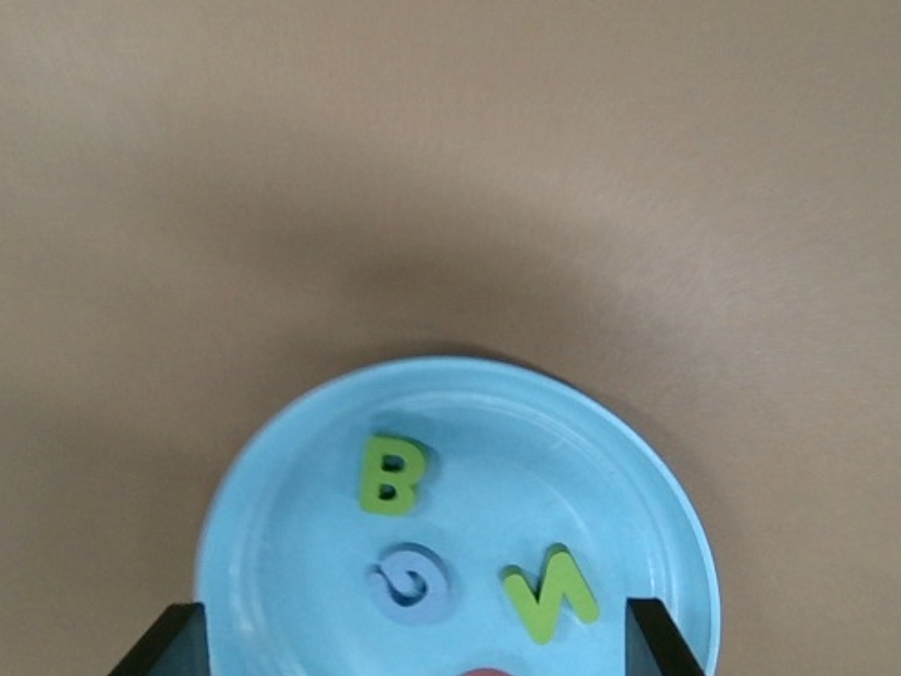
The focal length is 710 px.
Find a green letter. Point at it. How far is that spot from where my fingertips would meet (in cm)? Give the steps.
Where the fingertips would meet: pixel (416, 613), depth ≈ 16.4 cm
Green letter: pixel (561, 581), depth ≈ 27.0 cm
Ahead = object depth − fingertip depth = 27.0 − 16.4 = 10.6 cm
Right of the fingertips ≈ 4.9 cm
Down from the fingertips ≈ 2.7 cm
Distance = √(ahead² + right² + down²) = √(10.6² + 4.9² + 2.7²) = 12.0 cm
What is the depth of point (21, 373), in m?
0.29
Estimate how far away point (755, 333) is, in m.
0.26
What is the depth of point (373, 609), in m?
0.28
